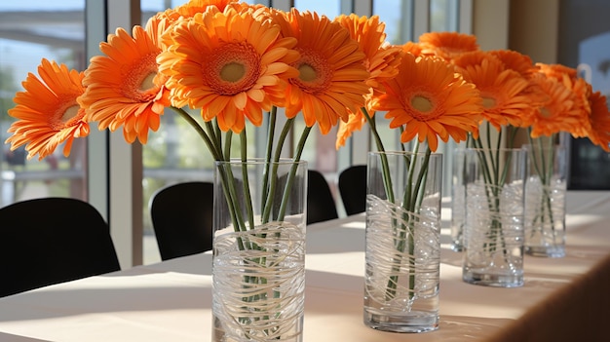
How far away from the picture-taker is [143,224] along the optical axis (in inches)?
121

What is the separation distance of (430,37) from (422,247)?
2.16 feet

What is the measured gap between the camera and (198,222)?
206cm

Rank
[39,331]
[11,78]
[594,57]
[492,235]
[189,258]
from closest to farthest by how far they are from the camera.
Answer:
[39,331], [492,235], [189,258], [11,78], [594,57]

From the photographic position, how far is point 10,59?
99.2 inches

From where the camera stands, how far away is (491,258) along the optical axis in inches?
53.5

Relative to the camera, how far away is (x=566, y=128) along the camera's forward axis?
1.58 m

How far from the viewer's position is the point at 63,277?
1610 millimetres

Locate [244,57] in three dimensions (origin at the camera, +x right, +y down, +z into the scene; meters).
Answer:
(-0.06, -0.11, 0.77)

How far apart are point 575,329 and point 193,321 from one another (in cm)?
69

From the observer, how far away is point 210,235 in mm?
2072

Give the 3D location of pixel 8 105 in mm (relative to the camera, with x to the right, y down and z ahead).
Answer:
(-998, -220, 2543)

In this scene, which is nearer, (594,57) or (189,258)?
(189,258)

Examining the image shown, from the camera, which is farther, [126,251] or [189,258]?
[126,251]

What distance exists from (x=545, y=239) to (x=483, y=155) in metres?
0.44

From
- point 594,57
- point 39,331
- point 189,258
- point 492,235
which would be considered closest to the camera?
point 39,331

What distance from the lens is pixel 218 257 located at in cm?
87

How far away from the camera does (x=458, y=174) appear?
4.91ft

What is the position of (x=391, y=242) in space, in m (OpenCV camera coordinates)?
(0.12, 0.10, 1.02)

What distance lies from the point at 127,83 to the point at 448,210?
1.98 meters

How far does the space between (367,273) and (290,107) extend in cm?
34

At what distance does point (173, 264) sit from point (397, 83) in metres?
0.74
